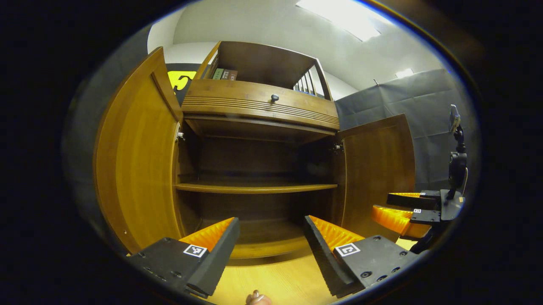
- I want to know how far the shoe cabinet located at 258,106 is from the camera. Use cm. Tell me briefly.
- Estimated at 40.1cm.
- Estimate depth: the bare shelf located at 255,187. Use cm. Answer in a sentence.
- It's about 38.1cm away.
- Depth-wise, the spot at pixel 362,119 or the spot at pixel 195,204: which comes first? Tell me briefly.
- Going with the spot at pixel 195,204.
